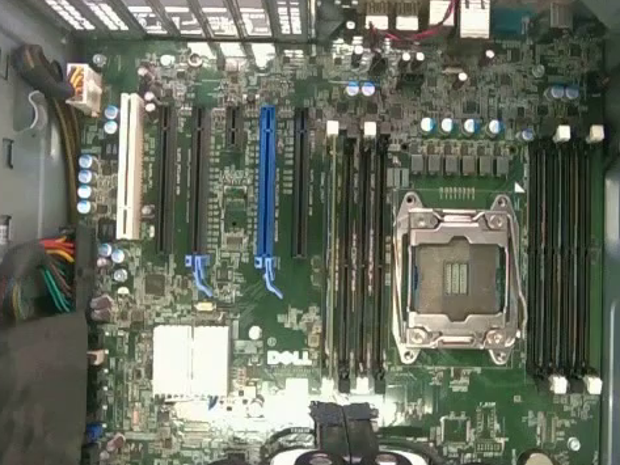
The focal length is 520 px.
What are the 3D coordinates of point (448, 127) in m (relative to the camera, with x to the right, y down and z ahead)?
(0.085, -0.064, 0.313)

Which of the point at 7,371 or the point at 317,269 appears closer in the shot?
the point at 7,371

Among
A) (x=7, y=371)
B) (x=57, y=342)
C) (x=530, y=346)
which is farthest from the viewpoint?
(x=530, y=346)

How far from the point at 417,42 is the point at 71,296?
0.258 m

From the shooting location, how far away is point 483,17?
0.959ft

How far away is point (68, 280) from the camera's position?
29.7 centimetres

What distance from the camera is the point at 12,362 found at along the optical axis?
0.224m

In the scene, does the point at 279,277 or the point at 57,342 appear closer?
the point at 57,342

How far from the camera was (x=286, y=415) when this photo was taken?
317 mm

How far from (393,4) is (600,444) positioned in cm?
29.9

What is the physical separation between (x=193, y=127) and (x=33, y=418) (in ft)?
0.591

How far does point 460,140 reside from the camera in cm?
32.0

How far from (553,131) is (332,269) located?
0.512 ft

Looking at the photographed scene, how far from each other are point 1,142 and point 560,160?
12.41 inches

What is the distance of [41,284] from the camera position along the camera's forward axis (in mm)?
285

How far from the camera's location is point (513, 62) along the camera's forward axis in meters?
0.321

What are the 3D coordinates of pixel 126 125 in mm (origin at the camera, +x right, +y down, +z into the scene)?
(-110, -64, 308)

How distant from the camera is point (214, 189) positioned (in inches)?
12.63

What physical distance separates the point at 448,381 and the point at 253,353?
0.122 metres

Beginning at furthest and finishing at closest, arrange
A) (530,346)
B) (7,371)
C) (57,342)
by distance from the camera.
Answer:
1. (530,346)
2. (57,342)
3. (7,371)

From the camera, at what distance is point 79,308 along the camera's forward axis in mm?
300

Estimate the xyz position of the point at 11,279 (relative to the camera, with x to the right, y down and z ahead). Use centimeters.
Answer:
(-14.5, 2.3, 25.0)
